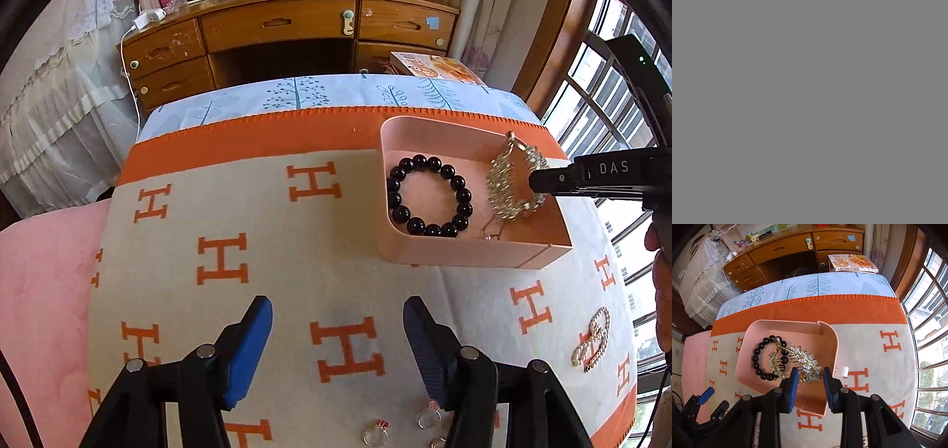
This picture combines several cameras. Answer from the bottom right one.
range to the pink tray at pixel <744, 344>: 18.2 centimeters
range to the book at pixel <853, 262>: 39.2 centimeters
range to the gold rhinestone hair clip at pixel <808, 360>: 13.8 centimeters
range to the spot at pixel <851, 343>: 18.3 centimeters
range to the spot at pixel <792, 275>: 91.4 centimeters
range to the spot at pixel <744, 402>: 5.4 centimeters
